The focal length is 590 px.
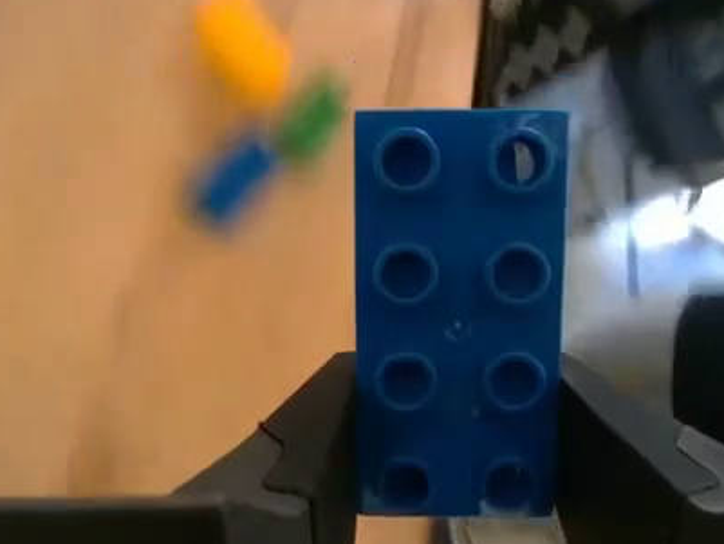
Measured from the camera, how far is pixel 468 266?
8.6 centimetres

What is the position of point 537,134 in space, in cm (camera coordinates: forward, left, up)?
(8.3, -2.5, 2.0)

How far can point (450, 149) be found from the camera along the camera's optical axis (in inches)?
3.33

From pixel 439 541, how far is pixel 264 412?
0.537 ft

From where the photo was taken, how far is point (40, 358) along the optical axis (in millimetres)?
288

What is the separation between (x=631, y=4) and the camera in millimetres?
759

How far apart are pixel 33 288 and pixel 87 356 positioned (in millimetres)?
43

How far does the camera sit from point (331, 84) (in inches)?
17.96

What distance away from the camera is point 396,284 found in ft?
0.286

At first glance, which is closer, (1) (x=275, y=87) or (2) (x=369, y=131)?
(2) (x=369, y=131)

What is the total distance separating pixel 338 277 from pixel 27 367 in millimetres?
197

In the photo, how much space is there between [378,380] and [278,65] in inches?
14.80

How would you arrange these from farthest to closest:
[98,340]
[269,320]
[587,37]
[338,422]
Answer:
[587,37]
[269,320]
[98,340]
[338,422]

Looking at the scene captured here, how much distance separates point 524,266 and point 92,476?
27.5cm

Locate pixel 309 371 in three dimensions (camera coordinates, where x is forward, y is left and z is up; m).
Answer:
(0.379, 0.033, -0.064)

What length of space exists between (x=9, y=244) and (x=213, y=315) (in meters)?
0.109

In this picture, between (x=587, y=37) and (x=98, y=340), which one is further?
(x=587, y=37)

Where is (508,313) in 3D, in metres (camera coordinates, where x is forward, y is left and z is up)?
(0.086, -0.022, -0.006)

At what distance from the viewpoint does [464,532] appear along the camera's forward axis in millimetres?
421

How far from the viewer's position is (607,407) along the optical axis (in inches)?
3.08

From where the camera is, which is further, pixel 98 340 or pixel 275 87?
pixel 275 87

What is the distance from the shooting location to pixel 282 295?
38.1cm

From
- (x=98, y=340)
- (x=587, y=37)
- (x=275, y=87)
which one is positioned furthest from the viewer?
(x=587, y=37)
